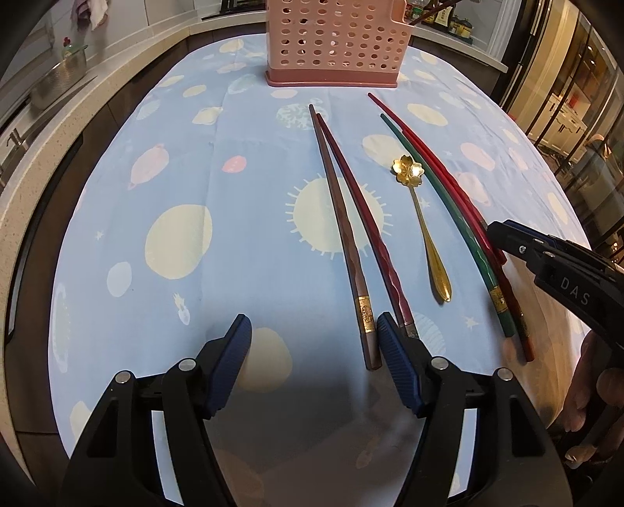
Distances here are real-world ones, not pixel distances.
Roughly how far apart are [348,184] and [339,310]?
0.297 ft

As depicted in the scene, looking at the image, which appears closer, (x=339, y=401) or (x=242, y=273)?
(x=339, y=401)

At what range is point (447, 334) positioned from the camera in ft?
0.40

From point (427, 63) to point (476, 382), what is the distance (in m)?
0.61

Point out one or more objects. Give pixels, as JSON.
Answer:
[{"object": "speckled light countertop", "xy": [42, 129]}]

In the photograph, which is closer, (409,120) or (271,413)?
(271,413)

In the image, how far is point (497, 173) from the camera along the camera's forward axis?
0.20 meters

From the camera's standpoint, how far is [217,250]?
13.8 centimetres

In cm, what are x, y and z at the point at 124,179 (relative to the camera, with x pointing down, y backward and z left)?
(-6.7, -16.2, 17.2)

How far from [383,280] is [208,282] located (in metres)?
0.10

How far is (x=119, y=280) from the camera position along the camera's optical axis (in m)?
0.12

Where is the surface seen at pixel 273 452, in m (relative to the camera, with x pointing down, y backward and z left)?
(0.100, -0.088, 0.019)

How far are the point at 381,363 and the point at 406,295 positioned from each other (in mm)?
43

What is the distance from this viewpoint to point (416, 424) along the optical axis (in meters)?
0.10

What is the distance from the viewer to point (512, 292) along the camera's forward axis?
0.13 meters

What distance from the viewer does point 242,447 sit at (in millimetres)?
88

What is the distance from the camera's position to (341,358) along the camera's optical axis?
0.375 feet

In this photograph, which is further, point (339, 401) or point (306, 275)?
point (306, 275)
